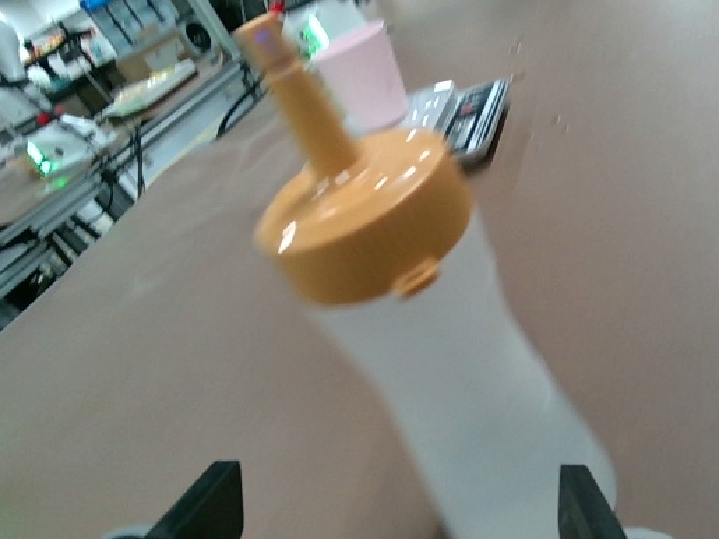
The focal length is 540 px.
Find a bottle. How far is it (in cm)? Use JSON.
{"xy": [373, 233], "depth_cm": 12.7}
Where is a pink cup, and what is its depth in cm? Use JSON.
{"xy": [358, 66], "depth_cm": 48.4}
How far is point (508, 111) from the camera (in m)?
0.54
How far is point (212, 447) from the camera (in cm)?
33.0
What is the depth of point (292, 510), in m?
0.27
